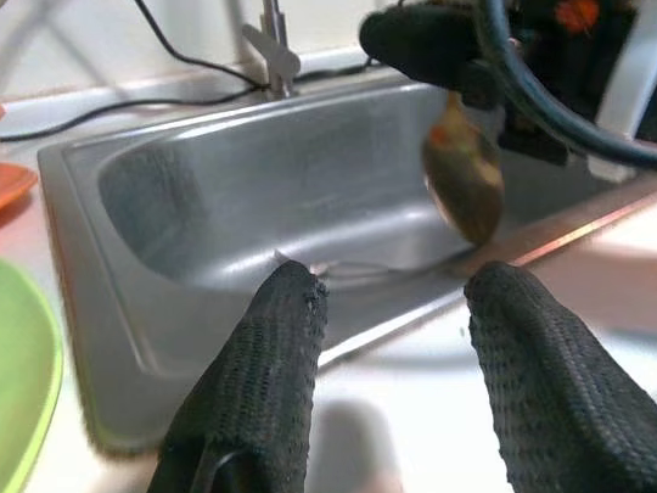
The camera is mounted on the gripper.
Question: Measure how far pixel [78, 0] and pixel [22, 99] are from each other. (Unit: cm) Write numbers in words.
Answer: twelve centimetres

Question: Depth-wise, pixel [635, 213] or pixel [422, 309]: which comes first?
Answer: pixel [422, 309]

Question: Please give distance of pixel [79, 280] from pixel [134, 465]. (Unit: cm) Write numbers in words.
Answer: thirteen centimetres

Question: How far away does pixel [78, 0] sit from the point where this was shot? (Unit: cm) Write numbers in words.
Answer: fifty-one centimetres

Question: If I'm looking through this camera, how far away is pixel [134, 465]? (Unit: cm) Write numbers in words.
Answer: fourteen centimetres

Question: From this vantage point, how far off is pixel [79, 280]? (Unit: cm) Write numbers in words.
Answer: twenty-four centimetres

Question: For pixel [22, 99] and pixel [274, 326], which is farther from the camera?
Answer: pixel [22, 99]

